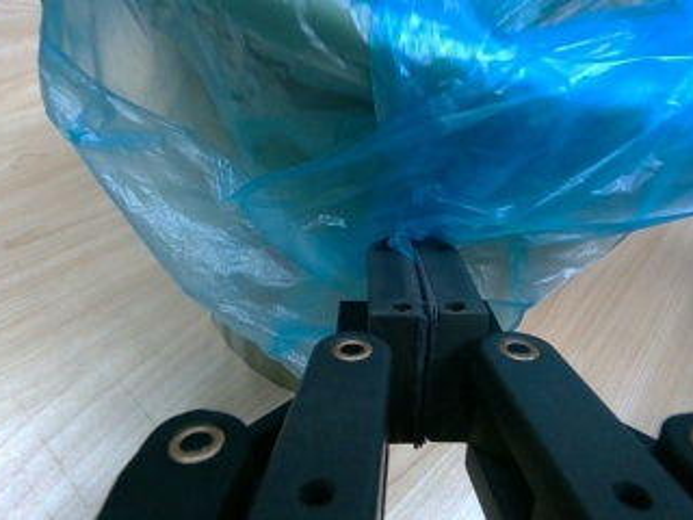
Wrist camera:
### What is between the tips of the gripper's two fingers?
a bit of thin plastic film

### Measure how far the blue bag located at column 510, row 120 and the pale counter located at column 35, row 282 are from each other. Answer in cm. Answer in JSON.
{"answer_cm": 25.6}

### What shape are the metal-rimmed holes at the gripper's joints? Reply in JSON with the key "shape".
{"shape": "round"}

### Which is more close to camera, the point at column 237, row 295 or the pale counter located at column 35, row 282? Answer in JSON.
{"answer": "point at column 237, row 295"}

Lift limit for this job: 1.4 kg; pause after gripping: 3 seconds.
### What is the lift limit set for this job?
1.4 kg

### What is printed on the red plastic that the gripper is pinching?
The plastic is blue rather than red, and no print can be seen on it.

